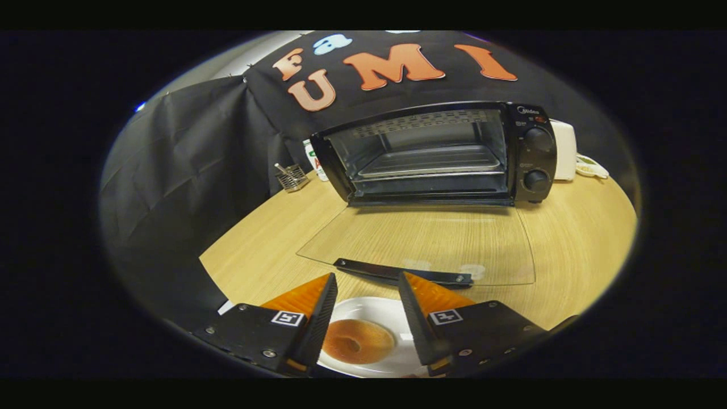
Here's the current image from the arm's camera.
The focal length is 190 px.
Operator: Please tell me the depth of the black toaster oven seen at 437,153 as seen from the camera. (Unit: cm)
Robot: approximately 35.6 centimeters
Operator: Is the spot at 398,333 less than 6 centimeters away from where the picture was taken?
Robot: no
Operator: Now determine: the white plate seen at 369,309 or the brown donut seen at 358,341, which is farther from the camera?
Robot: the white plate
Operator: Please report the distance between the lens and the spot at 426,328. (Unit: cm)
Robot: approximately 6.7 centimeters
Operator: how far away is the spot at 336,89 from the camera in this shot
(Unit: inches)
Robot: approximately 28.8 inches
